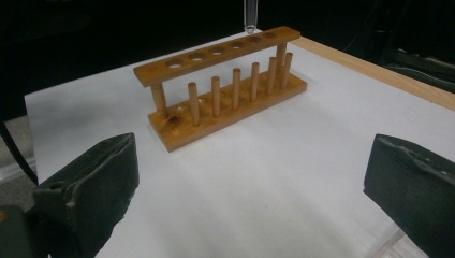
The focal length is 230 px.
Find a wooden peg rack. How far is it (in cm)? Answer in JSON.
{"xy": [184, 122], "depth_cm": 30.5}
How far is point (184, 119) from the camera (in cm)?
30.7
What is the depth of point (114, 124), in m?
0.325
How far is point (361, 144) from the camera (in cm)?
28.9
